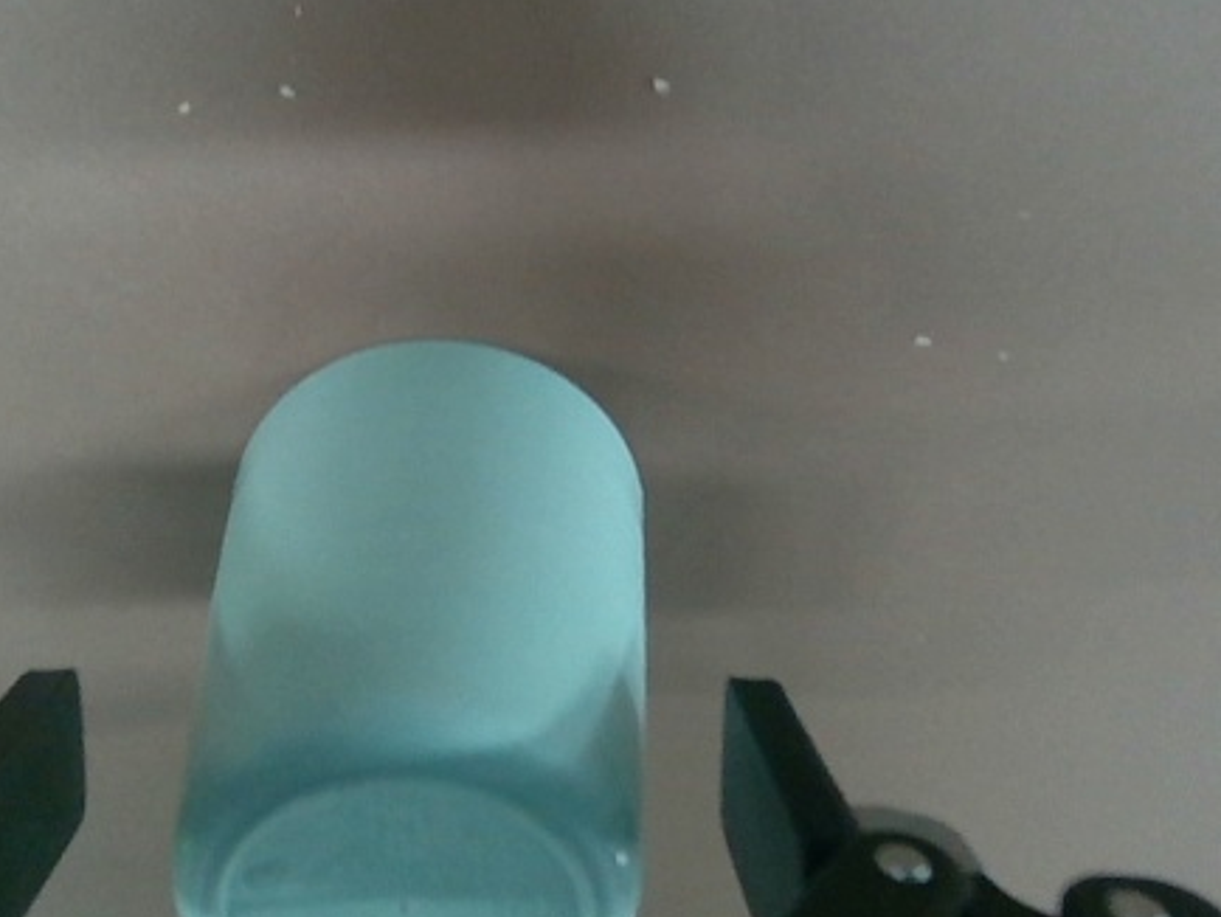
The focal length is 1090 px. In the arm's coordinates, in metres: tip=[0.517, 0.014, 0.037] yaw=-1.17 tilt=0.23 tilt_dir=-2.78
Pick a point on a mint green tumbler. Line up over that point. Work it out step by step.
Mint green tumbler: pixel (412, 789)
Spot straight below the gripper: (413, 704)
Error right in the image ≈ 0.003 m
Error up in the image ≈ 0.022 m, ignoring height (the point only appears below the landing spot because of the viewpoint)
Image right, in the arm's axes = (cos(yaw), sin(yaw)) = (cos(-1.17), sin(-1.17)) = (0.390, -0.921)
Image up, in the arm's axes = (-sin(yaw), cos(yaw)) = (0.921, 0.390)
Move = error right × image right + error up × image up = 0.003 × (0.390, -0.921) + 0.022 × (0.921, 0.390) = (0.021, 0.006) m
Goal = tip + move = (0.517, 0.014) + (0.021, 0.006) = (0.538, 0.020) m
Length of the move = √(0.021² + 0.006²) = 0.022 m
Lined up already (within 0.02 m)? 0.022 ≥ 0.02, so no
